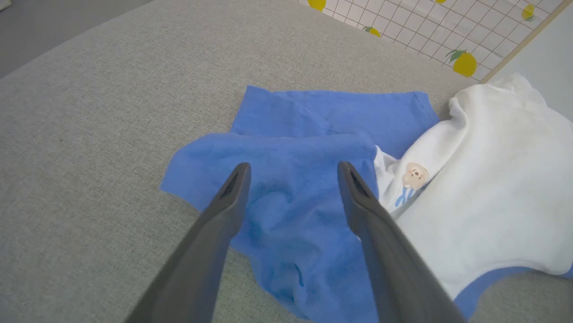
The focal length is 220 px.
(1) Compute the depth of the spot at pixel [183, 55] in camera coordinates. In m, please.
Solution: Roughly 0.248 m.
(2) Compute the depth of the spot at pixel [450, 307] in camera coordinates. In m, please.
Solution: Roughly 0.050 m.
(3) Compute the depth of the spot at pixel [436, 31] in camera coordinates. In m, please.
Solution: Roughly 0.727 m.
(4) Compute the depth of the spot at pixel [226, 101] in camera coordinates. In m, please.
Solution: Roughly 0.219 m.
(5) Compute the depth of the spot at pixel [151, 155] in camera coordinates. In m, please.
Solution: Roughly 0.177 m.
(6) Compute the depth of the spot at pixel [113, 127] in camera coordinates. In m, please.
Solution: Roughly 0.185 m.
